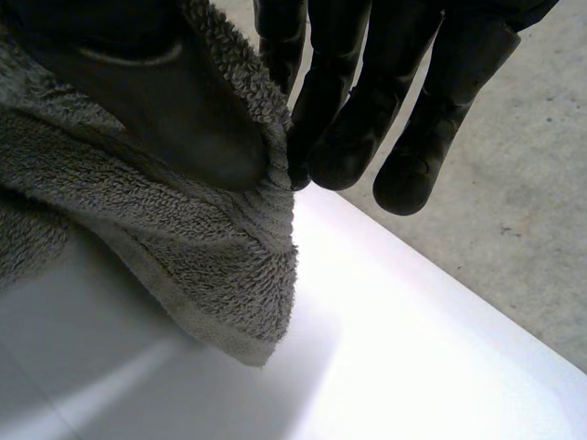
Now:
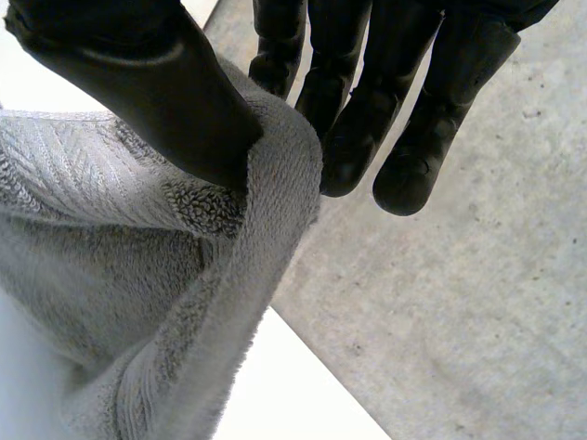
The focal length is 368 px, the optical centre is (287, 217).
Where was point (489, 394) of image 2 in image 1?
[540, 187]
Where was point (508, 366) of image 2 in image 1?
[562, 150]
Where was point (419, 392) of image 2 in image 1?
[458, 203]
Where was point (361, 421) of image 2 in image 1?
[398, 245]
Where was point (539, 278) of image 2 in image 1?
out of view
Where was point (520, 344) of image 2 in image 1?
[577, 122]
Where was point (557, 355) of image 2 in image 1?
out of view
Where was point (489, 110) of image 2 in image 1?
out of view
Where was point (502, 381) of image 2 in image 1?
[555, 169]
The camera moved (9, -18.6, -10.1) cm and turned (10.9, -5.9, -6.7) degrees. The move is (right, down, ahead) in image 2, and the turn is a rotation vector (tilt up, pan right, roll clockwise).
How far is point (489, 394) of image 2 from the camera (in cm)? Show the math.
In image 1: (540, 187)
Lens distortion: small
With the camera's turn undone = (540, 187) rotated by (-10.9, 5.9, 6.7) degrees = (601, 293)
Shift in x = 601 − 489 = 112 px
Pixels from centre = 601 − 287 = 314 px
Depth = (focal length × move right − pixels from centre × move ahead) ÷ shift = (368 × 9 − 314 × (-10.1)) ÷ 112 = (3312 − (-3171.4)) ÷ 112 = 6483.4 ÷ 112 = 57.9 cm
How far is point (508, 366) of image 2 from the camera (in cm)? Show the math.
In image 1: (562, 150)
Lens distortion: small
With the camera's turn undone = (562, 150) rotated by (-10.9, 5.9, 6.7) degrees = (626, 255)
Shift in x = 626 − 508 = 118 px
Pixels from centre = 626 − 287 = 339 px
Depth = (focal length × move right − pixels from centre × move ahead) ÷ shift = (368 × 9 − 339 × (-10.1)) ÷ 118 = (3312 − (-3423.9)) ÷ 118 = 6735.9 ÷ 118 = 57.1 cm
